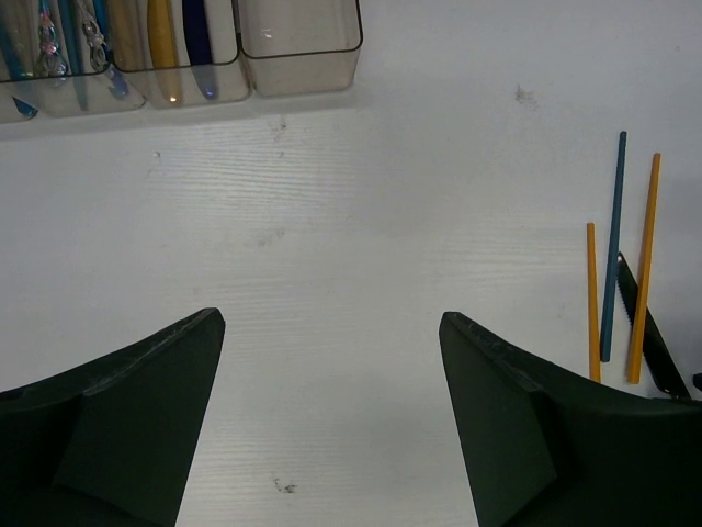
To tow the black knife at pixel (669, 381) closer to the centre of the photo, which side of it should the rope be tied to, right or left? Answer: left
Say someone nudges the black knife at pixel (669, 381) straight away from the middle of the picture. Would it slide left or right? Answer: right
If pixels are streamed from the bottom row upward, does the black knife at pixel (669, 381) arrive before the blue stick at pixel (610, 279)? Answer: yes
